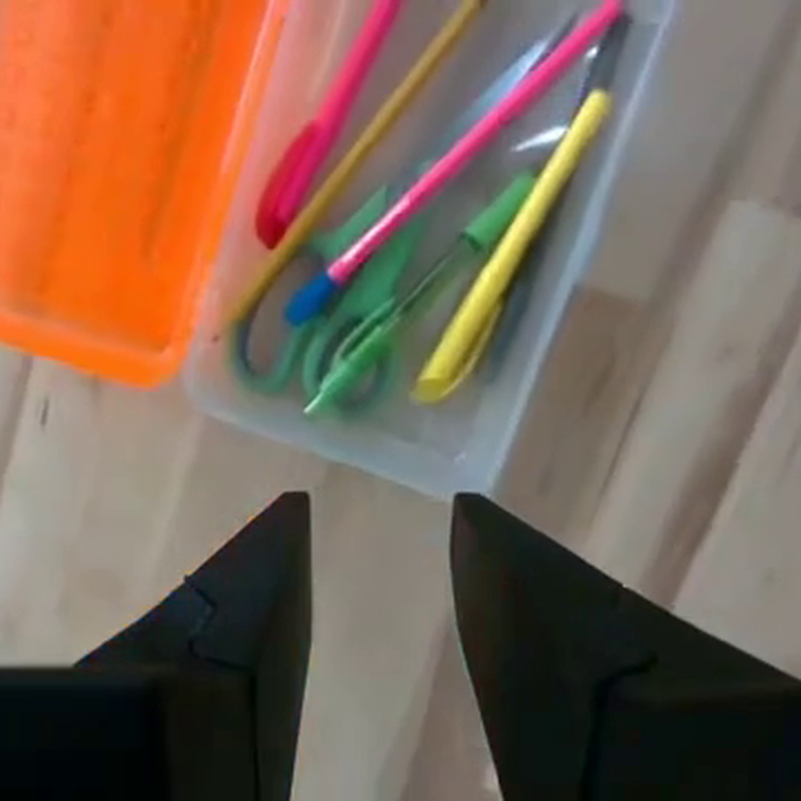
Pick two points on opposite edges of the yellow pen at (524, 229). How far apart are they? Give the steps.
True size ≈ 15.1 cm
Opposite edges: (430, 401), (618, 60)
Apparent size = √((618 - 430)² + (401 - 60)²) = 389 px
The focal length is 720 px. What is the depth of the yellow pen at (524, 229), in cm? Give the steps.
Depth = focal length × true size / apparent size = 720 × 15.1 / 389 = 27.9 cm
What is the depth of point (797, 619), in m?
0.297
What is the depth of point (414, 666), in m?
0.330
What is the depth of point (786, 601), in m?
0.297
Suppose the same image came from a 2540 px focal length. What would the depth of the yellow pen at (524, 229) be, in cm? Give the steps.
Depth = focal length × true size / apparent size = 2540 × 15.1 / 389 = 98.6 cm
